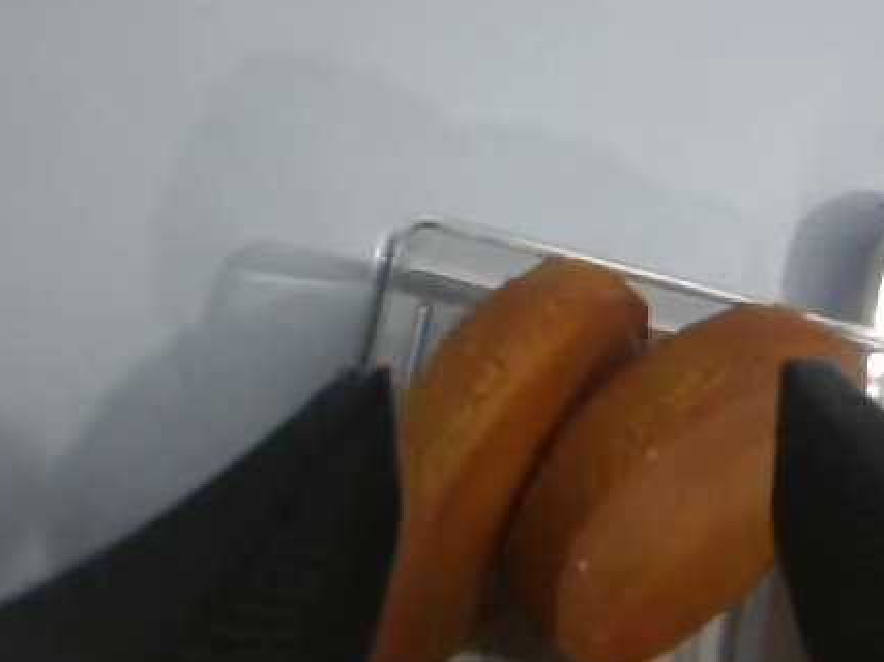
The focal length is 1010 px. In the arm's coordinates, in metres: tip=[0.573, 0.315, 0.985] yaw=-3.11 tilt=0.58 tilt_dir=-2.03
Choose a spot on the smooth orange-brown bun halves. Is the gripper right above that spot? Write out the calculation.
Smooth orange-brown bun halves: at (595, 487)
Where the gripper would land: (482, 445)
Gap right in the picture ≈ 0.026 m
Gap up in the picture ≈ -0.010 m
Picture right, in the arm's axes = (cos(yaw), sin(yaw)) = (cos(-3.11), sin(-3.11)) = (-1.000, -0.032)
Picture up, in the arm's axes = (-sin(yaw), cos(yaw)) = (0.032, -1.000)
Move = gap right × picture right + gap up × picture up = 0.026 × (-1.000, -0.032) + (-0.010) × (0.032, -1.000) = (-0.026, 0.009) m
New position = tip + move = (0.573, 0.315) + (-0.026, 0.009) = (0.547, 0.324) m
Length of the move = √((-0.026)² + 0.009²) = 0.028 m
Lined up (within 0.02 m)? 0.028 ≥ 0.02, so no
